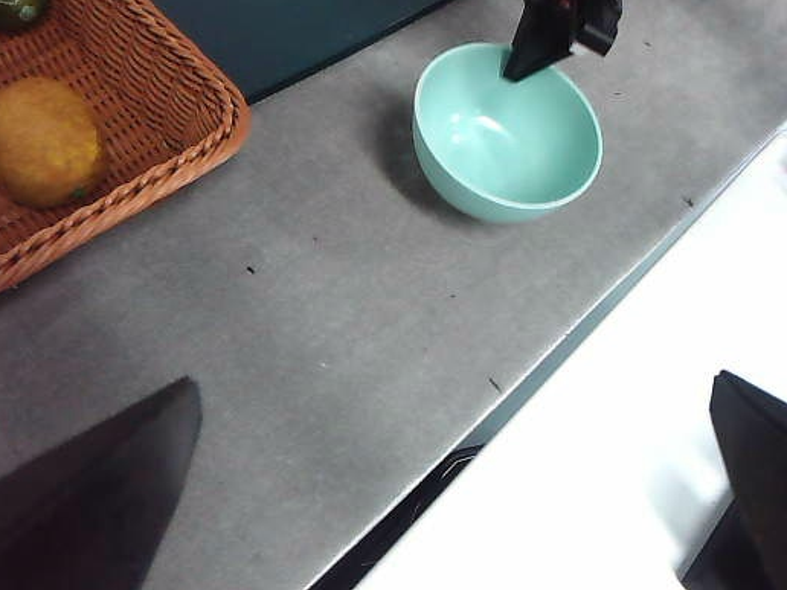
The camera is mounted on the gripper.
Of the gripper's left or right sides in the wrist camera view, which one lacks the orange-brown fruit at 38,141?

right

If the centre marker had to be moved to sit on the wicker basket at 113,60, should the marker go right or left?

left

